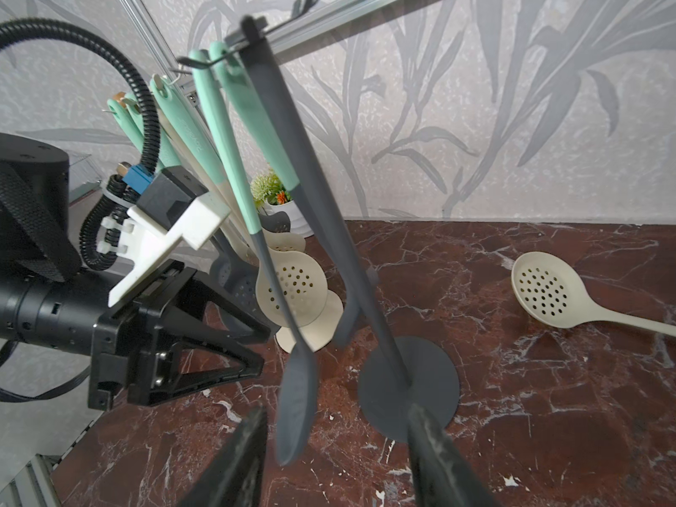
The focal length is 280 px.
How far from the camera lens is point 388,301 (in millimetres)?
514

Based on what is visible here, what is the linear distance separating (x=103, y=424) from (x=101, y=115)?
599 mm

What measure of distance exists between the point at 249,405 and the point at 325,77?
57.5 cm

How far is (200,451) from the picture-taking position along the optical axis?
17.50 inches

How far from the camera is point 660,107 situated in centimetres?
38.1

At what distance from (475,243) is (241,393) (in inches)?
19.28

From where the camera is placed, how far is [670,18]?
1.088 ft

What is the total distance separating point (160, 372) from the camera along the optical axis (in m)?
0.192

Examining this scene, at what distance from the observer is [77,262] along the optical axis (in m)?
0.200

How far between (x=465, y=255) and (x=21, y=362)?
86.6cm

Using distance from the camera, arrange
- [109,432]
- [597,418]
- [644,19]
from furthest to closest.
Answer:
[109,432]
[644,19]
[597,418]

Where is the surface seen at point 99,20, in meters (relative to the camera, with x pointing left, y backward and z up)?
(0.505, -0.601, 0.461)

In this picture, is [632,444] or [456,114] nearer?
[632,444]

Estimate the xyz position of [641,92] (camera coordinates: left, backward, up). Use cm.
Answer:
(-39.9, -38.0, 19.7)

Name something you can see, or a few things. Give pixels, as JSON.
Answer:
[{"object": "mint handle", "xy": [219, 131]}]

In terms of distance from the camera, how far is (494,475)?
305 mm

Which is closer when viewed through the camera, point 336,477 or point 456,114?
point 336,477

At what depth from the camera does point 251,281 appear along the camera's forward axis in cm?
42.8
